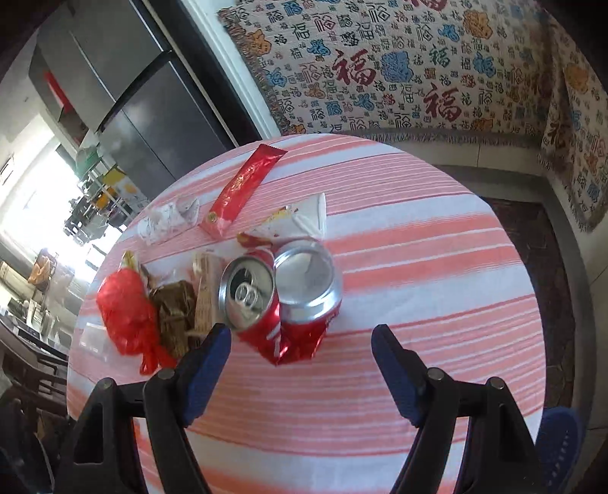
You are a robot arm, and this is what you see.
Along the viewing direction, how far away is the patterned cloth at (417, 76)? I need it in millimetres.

419

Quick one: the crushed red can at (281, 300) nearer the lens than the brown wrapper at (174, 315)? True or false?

true

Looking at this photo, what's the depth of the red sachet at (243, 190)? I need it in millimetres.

237

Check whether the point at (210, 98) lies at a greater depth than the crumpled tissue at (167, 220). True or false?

true

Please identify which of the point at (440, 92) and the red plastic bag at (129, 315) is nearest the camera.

red plastic bag at (129, 315)

